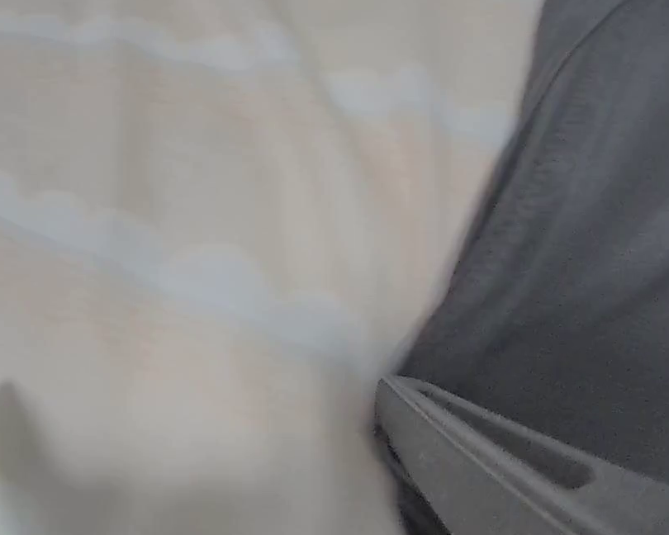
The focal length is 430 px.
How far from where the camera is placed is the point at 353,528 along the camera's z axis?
90 mm

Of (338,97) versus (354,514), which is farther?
(338,97)

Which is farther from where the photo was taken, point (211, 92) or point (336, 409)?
point (211, 92)

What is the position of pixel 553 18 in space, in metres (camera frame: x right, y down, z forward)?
(0.086, -0.083, 0.141)

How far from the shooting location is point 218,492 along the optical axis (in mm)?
90

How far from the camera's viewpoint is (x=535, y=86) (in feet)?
0.429

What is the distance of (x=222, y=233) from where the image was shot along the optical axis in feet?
0.359

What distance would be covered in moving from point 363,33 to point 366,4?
0.055 feet

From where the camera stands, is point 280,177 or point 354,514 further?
point 280,177

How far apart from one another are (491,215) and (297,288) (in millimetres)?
54

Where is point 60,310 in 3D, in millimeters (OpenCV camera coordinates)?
(-70, 14, 98)

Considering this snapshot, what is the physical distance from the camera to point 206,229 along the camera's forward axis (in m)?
0.109

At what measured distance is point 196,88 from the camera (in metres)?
0.125

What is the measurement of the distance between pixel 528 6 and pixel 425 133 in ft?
0.270

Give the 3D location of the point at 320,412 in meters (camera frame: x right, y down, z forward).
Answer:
(-0.002, 0.032, 0.098)

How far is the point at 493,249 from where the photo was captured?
11.2 cm

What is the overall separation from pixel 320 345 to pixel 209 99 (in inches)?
3.18

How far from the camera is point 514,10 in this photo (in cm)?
14.8

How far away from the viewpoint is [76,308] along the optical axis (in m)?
0.099

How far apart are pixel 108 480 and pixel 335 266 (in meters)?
0.074

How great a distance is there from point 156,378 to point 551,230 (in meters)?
0.105
